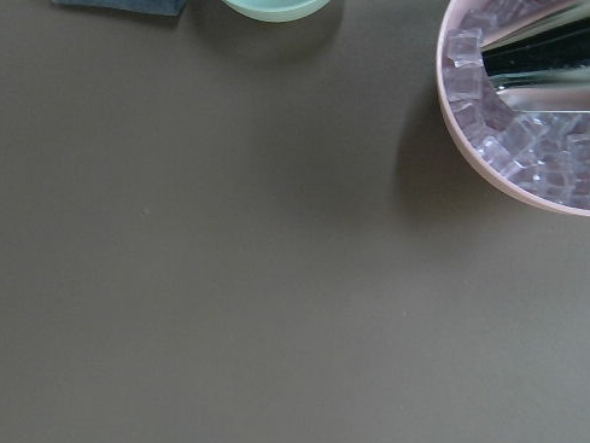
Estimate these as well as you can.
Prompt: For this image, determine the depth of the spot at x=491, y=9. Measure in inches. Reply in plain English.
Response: I'd estimate 15.9 in.

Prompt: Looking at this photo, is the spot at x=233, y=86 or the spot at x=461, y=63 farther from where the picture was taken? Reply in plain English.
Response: I'd go with the spot at x=233, y=86.

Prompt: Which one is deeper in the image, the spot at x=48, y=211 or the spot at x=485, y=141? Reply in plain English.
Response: The spot at x=48, y=211 is further away.

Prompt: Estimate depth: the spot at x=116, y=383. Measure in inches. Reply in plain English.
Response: 17.5 in, roughly.

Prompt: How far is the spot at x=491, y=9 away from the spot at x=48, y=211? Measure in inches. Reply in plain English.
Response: Somewhere around 15.2 in.

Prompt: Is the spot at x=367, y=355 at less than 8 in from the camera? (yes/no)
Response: No.

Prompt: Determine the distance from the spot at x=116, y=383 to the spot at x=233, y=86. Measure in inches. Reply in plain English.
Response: I'd say 10.3 in.

